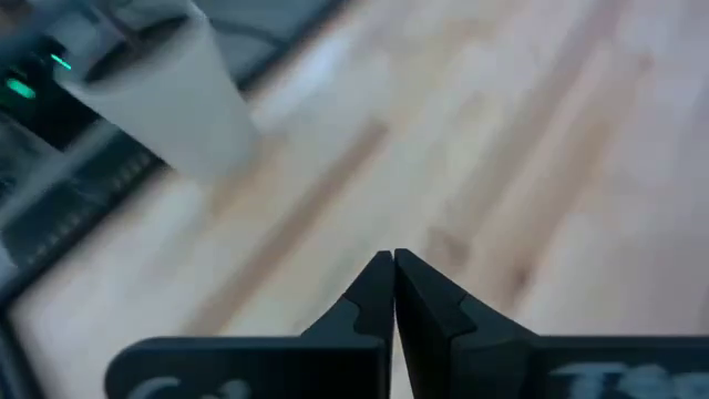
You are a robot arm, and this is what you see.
Would the surface at x=501, y=253 be more than 40 centimeters from the camera in this shot?
no
Find the depth of the surface at x=639, y=196. Reply in plain English.
26 centimeters from the camera.
Depth estimate for the surface at x=474, y=47, please. Reply in plain English.
Approximately 41 centimeters.
what depth is the surface at x=103, y=223 at
Reply in plain English.
Its depth is about 40 centimeters.
Based on this photo, what's the distance between the surface at x=103, y=223 and the surface at x=587, y=113? Reply in plain English.
Roughly 51 centimeters in a straight line.
Checking: how far is the surface at x=368, y=165 from my camera right now? Reply in plain English.
The surface at x=368, y=165 sits about 35 centimeters away.
which of the surface at x=587, y=113 and the surface at x=538, y=262 does the camera see from farther away
Reply in plain English.
The surface at x=587, y=113, I'd say.
